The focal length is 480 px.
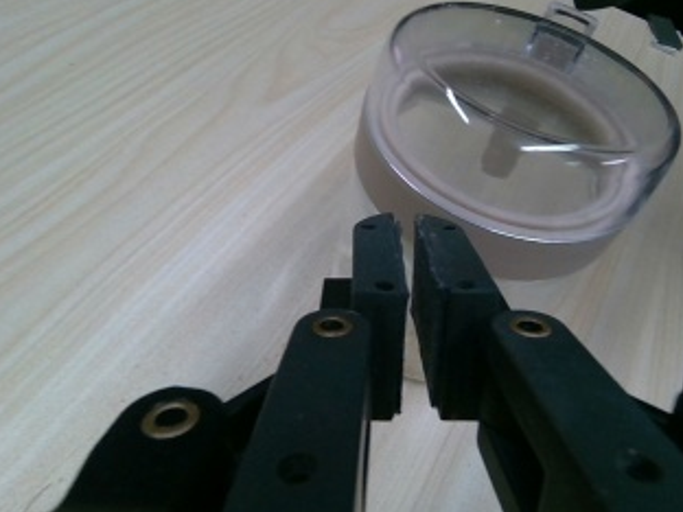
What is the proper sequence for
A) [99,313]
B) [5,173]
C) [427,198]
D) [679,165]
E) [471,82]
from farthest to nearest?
[679,165]
[5,173]
[99,313]
[471,82]
[427,198]

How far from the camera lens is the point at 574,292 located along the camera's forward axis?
0.706ft

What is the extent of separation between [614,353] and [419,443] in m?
0.10

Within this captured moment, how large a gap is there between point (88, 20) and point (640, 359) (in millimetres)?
346

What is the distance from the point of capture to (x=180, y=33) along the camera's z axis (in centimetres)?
29.3

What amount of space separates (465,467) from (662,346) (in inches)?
4.42

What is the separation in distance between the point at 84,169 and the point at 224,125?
69 mm

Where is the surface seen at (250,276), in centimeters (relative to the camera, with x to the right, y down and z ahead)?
(-3.7, 0.9, 20.1)

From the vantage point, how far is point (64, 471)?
0.15 metres

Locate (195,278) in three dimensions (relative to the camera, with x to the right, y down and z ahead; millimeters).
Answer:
(-59, 9, 197)

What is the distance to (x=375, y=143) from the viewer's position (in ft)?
0.40

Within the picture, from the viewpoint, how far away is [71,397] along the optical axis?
16.6 cm

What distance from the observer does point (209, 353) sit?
0.18m

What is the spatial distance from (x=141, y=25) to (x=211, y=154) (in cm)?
11.8

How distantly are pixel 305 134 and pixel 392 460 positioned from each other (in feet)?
0.55

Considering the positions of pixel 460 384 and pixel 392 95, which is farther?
pixel 392 95

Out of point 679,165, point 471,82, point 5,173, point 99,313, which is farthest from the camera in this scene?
point 679,165

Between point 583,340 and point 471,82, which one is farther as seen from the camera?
point 583,340

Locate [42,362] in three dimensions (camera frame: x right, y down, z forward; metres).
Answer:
(-0.104, 0.037, 0.172)

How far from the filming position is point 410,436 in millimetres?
170

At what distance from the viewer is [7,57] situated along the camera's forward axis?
261 millimetres

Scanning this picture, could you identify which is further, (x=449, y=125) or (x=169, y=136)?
(x=169, y=136)

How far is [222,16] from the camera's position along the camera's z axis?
1.012 feet
